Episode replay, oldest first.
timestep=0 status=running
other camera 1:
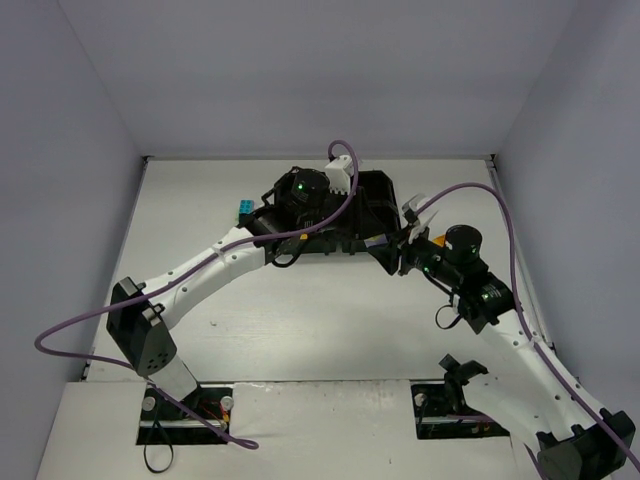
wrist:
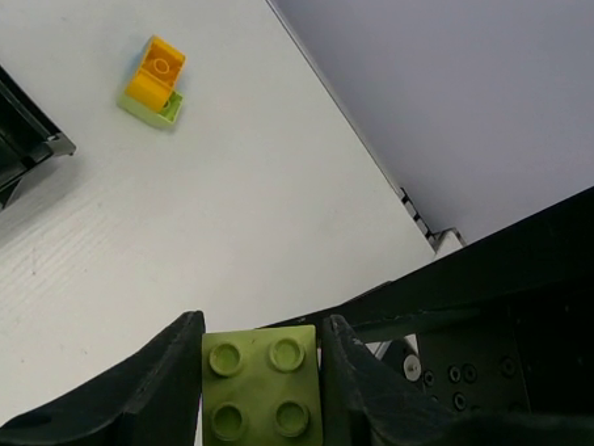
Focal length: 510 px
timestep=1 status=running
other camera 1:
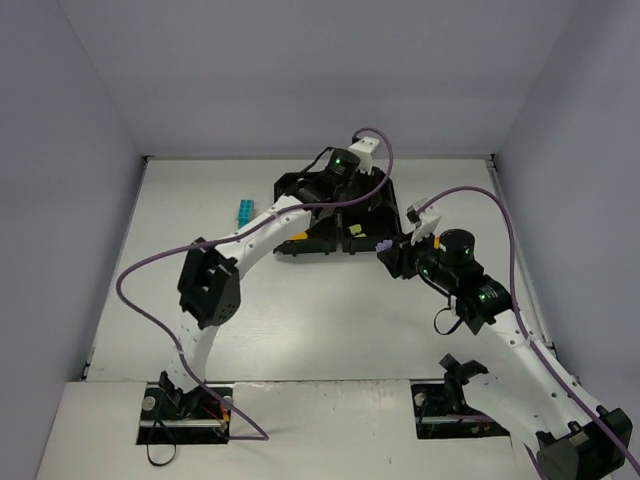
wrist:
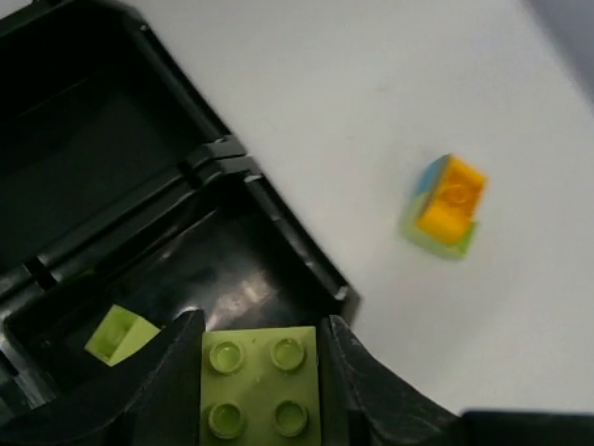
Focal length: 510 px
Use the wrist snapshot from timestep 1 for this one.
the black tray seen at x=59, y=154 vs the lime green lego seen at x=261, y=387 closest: the lime green lego
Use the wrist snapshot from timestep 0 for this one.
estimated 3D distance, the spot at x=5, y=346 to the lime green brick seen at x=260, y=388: 11 in
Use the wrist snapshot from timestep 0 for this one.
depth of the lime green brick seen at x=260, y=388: 5 in
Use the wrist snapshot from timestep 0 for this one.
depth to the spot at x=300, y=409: 5 in
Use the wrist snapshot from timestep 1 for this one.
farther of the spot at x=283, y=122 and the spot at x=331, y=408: the spot at x=283, y=122
